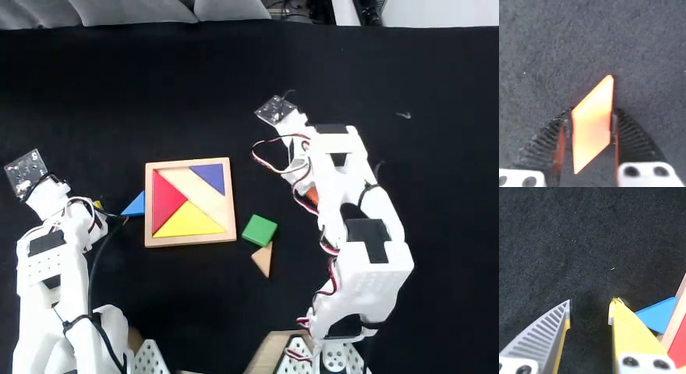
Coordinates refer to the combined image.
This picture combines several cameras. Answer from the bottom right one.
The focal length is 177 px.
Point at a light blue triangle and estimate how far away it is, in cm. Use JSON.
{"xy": [654, 314], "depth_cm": 14.9}
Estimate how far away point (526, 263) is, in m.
0.14
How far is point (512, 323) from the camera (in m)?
0.14
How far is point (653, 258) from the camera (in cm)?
15.7
